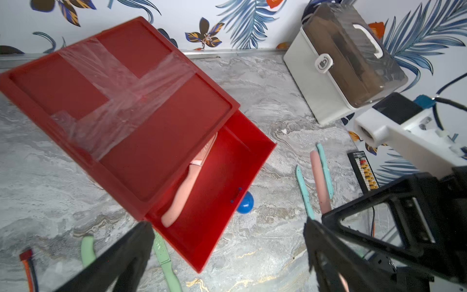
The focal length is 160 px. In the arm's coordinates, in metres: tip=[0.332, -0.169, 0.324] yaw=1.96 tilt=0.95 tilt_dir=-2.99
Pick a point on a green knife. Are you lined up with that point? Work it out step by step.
Green knife: pixel (159, 248)
Spot straight below the gripper: (185, 224)
Gap right in the image: about -0.046 m
Gap up in the image: about -0.042 m
Image right, in the arm's axes = (cos(yaw), sin(yaw)) = (cos(1.96), sin(1.96)) = (-0.379, 0.925)
Image up, in the arm's axes = (-sin(yaw), cos(yaw)) = (-0.925, -0.379)
Move = gap right * image right + gap up * image up = -0.046 * (-0.379, 0.925) + (-0.042) * (-0.925, -0.379) = (0.056, -0.027) m
Target = tip + move = (0.332, -0.169) + (0.056, -0.027) = (0.388, -0.196) m
Distance to move = sqrt(0.056^2 + (-0.027)^2) = 0.062 m
Lined up (within 0.02 m)? 0.062 >= 0.02, so no
